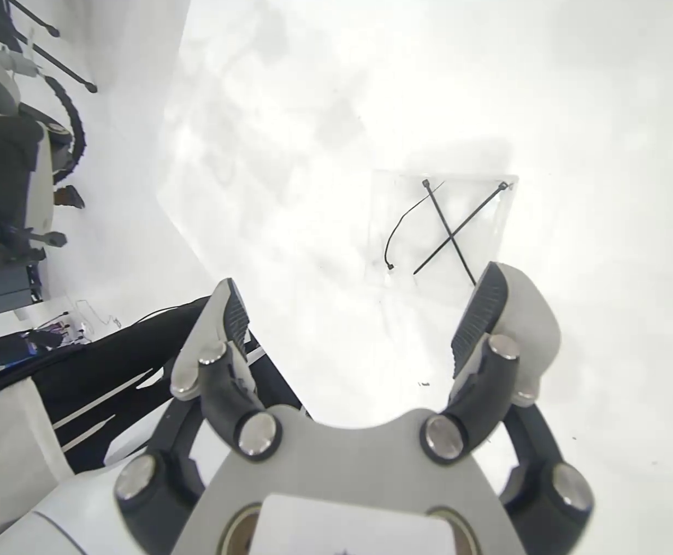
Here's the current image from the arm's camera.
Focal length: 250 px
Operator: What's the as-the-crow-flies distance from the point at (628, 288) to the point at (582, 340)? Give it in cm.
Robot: 4.6 cm
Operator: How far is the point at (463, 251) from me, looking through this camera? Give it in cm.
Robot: 19.1 cm
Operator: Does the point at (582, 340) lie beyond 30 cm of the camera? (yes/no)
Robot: no
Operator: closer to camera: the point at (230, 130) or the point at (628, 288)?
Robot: the point at (628, 288)
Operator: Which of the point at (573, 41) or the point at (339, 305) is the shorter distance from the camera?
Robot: the point at (573, 41)
